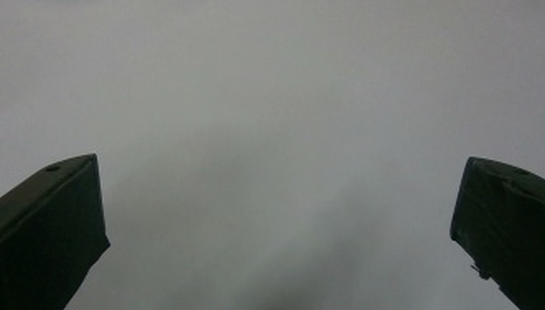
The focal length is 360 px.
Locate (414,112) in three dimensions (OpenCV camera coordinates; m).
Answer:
(0.075, -0.022, 0.196)

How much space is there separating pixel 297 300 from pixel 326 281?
0.01m

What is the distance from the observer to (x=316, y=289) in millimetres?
141

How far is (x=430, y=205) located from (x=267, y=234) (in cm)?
7.7

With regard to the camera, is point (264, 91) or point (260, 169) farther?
point (264, 91)

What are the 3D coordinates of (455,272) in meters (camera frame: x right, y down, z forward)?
(0.075, 0.049, 0.154)

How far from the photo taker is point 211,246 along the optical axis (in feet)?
0.47

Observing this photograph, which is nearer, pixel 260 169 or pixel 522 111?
pixel 260 169

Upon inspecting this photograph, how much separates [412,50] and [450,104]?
42 millimetres

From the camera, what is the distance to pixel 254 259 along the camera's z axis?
142 mm

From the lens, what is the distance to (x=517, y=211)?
0.247 feet

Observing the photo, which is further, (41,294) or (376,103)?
(376,103)

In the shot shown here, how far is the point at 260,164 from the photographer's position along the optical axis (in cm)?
16.5

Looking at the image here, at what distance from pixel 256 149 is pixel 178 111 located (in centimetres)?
4.3

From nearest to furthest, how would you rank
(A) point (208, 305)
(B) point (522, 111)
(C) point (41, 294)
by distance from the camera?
(C) point (41, 294)
(A) point (208, 305)
(B) point (522, 111)

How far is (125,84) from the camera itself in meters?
0.17

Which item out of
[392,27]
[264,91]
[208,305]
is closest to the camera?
[208,305]

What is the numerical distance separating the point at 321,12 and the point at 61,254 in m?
0.21

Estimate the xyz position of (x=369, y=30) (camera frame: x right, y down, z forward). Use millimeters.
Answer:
(59, -77, 225)

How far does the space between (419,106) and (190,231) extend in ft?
0.45

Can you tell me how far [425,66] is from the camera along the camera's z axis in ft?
0.71

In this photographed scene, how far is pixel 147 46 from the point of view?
7.50 inches

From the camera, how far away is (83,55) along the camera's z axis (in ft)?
0.59
